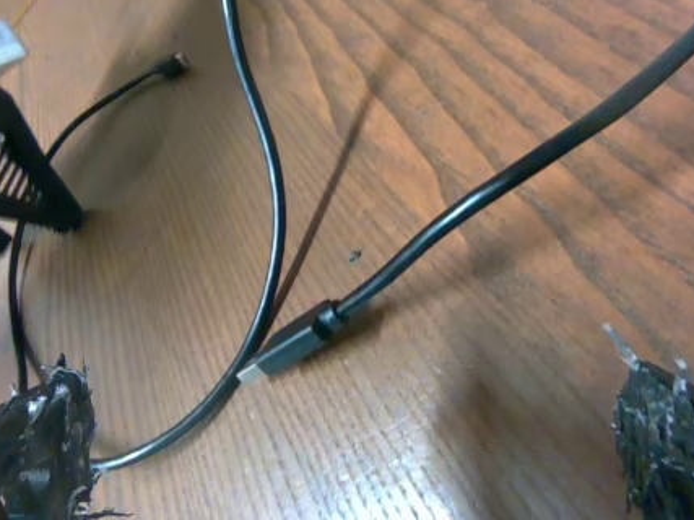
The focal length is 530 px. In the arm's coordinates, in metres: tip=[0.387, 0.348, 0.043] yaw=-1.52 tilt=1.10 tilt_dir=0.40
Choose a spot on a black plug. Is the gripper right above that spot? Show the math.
Black plug: pixel (301, 338)
Spot straight below the gripper: (456, 455)
Gap right in the image ≈ -0.038 m
Gap up in the image ≈ 0.033 m
Image right, in the arm's axes = (cos(yaw), sin(yaw)) = (cos(-1.52), sin(-1.52)) = (0.051, -0.999)
Image up, in the arm's axes = (-sin(yaw), cos(yaw)) = (0.999, 0.051)
Move = gap right × image right + gap up × image up = -0.038 × (0.051, -0.999) + 0.033 × (0.999, 0.051) = (0.031, 0.040) m
Goal = tip + move = (0.387, 0.348) + (0.031, 0.040) = (0.418, 0.388) m
Distance to move = √(0.031² + 0.040²) = 0.051 m
Lined up (within 0.02 m)? 0.051 ≥ 0.02, so no
